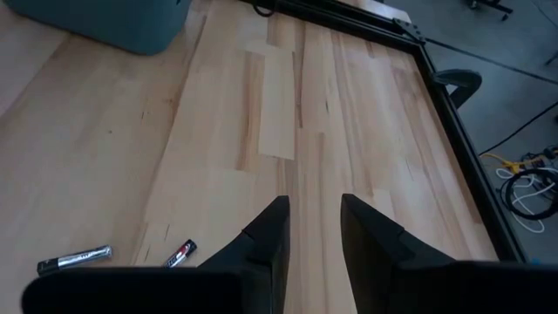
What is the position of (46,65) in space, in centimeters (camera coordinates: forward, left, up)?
(29.0, 24.1, 9.5)

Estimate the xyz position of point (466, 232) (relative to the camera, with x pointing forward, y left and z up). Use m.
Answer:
(0.335, -0.220, -0.088)

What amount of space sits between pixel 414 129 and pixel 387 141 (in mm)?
66

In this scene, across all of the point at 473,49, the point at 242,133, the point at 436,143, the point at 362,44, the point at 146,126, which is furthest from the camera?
the point at 473,49

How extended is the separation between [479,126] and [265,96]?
2.287 m

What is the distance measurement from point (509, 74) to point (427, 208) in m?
3.334

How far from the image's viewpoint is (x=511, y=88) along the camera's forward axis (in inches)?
102.97

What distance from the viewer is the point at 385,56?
20.39 inches

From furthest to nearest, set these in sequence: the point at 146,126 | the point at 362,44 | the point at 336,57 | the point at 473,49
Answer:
the point at 473,49 > the point at 362,44 > the point at 336,57 > the point at 146,126

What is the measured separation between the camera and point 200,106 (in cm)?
32.1

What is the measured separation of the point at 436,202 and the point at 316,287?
0.652ft

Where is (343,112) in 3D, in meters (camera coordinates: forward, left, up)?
(0.390, -0.086, 0.062)

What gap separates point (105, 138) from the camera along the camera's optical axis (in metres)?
0.265

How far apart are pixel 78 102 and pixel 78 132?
3.7 centimetres

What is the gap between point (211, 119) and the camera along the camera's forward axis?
12.38 inches

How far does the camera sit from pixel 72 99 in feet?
0.909

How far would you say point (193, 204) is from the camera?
25.5 centimetres

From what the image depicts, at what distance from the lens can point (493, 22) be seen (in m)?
3.513

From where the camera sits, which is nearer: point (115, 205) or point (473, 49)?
point (115, 205)

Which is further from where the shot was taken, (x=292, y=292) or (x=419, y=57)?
(x=419, y=57)

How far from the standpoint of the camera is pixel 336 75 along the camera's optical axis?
43.5 centimetres

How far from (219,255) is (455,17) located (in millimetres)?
4050

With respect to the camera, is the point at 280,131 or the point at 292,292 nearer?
the point at 292,292
